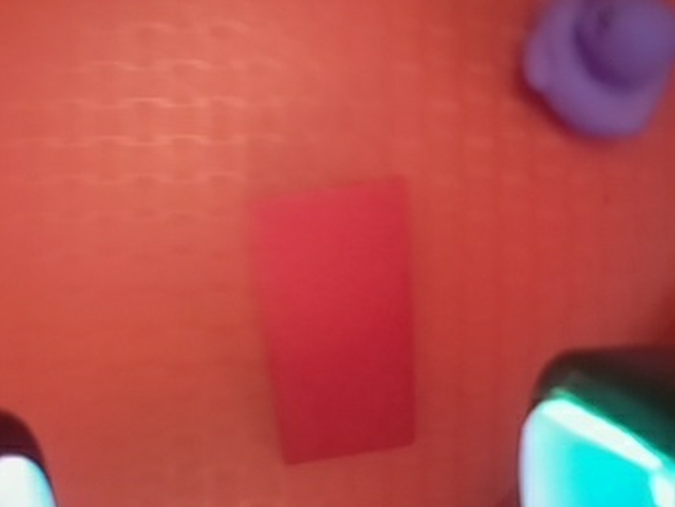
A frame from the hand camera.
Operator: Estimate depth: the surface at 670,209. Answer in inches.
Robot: The camera is separated from the surface at 670,209 by 5.8 inches.
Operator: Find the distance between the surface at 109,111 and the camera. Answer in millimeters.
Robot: Along the camera's viewing axis, the surface at 109,111 is 135 millimeters out.
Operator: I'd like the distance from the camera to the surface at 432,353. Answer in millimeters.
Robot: The camera is separated from the surface at 432,353 by 145 millimeters.
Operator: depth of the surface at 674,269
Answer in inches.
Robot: The range from the camera to the surface at 674,269 is 5.9 inches.
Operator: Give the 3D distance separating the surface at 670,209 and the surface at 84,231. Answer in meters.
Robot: The surface at 84,231 lies at a distance from the surface at 670,209 of about 0.133 meters.
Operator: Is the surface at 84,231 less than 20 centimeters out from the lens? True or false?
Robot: true
